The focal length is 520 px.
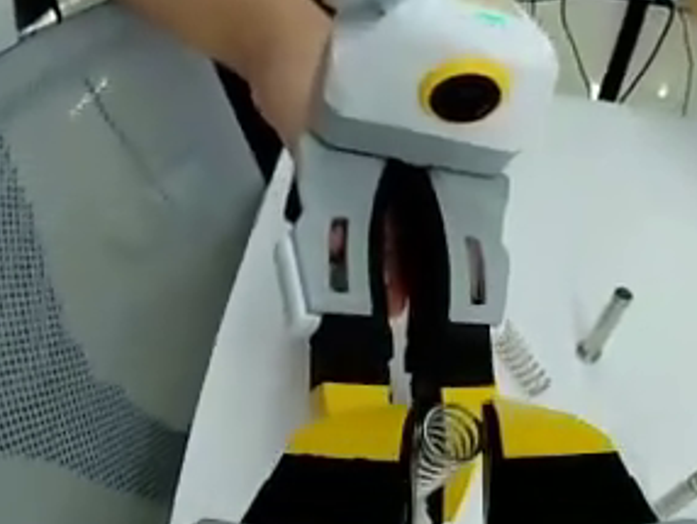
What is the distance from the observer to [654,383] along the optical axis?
28.0 centimetres

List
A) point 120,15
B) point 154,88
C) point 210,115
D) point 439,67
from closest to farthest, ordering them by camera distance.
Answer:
point 439,67 < point 120,15 < point 154,88 < point 210,115

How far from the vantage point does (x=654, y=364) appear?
11.44 inches

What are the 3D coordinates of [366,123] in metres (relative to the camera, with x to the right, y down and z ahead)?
(0.005, -0.044, 0.160)

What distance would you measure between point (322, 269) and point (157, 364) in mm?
168

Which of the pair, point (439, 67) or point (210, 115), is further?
point (210, 115)

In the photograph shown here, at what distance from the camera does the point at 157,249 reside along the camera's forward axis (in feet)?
0.98

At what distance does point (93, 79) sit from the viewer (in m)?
0.25

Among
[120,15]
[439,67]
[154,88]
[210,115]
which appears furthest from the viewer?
[210,115]

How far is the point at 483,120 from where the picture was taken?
0.507ft

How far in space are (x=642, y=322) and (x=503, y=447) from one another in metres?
0.29

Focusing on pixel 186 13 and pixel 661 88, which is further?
pixel 661 88

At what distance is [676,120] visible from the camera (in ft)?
1.79

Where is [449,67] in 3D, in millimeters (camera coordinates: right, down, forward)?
(28, -56, 139)

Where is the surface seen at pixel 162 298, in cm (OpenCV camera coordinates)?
(-11.2, 2.4, 29.7)

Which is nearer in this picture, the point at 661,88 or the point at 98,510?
the point at 98,510

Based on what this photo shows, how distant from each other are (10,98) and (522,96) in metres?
0.24

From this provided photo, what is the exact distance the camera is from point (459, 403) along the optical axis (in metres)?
0.16

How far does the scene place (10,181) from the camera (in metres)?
0.21

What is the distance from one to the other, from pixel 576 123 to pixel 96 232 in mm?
484

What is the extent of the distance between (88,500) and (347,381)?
17.4cm

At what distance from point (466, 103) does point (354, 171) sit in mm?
47

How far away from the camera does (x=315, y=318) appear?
16.1 cm
